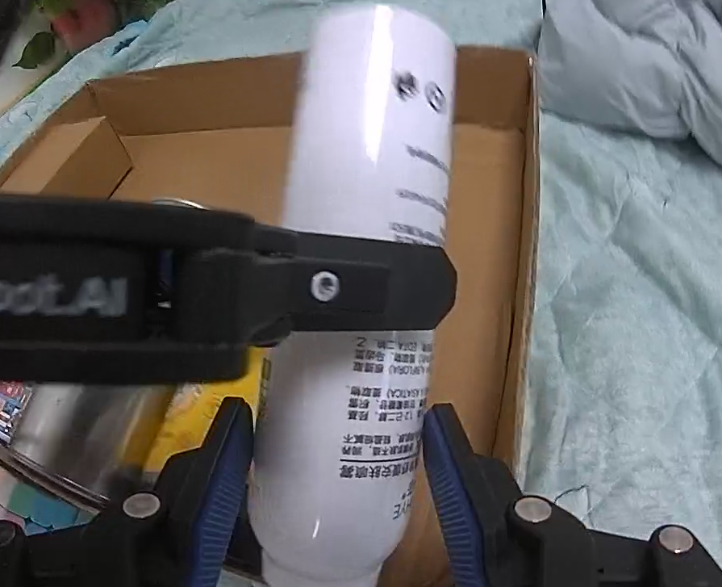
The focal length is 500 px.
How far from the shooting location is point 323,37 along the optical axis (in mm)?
109

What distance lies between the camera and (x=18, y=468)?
6.99 inches

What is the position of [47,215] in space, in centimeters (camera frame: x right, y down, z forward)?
(-3.1, -0.8, 4.2)

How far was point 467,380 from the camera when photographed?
0.790 feet

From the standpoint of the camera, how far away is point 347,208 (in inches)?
4.06

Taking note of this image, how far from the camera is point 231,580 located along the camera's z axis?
19.8cm

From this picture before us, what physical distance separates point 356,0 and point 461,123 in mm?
433

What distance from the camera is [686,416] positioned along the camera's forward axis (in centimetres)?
20.6

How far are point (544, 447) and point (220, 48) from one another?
0.66 m

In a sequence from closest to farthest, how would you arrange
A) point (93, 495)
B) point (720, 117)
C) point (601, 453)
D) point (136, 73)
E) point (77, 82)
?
point (93, 495) < point (601, 453) < point (720, 117) < point (136, 73) < point (77, 82)

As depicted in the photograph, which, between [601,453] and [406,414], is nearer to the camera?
[406,414]

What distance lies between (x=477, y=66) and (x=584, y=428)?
254 millimetres

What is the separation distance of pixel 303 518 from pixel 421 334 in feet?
0.16

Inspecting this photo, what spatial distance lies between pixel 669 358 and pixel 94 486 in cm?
28.1

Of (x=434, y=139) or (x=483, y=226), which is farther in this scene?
(x=483, y=226)

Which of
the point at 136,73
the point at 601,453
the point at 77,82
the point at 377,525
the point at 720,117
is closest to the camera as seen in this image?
the point at 377,525

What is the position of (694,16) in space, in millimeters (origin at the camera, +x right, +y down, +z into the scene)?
(272, -216, 279)

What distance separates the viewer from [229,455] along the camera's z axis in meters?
0.10

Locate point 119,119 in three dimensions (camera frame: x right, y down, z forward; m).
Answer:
(-0.255, -0.184, 0.453)

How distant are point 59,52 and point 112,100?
0.65 metres

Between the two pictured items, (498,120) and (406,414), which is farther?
(498,120)

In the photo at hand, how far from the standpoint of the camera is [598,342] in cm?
22.6

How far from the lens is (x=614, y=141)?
342 millimetres
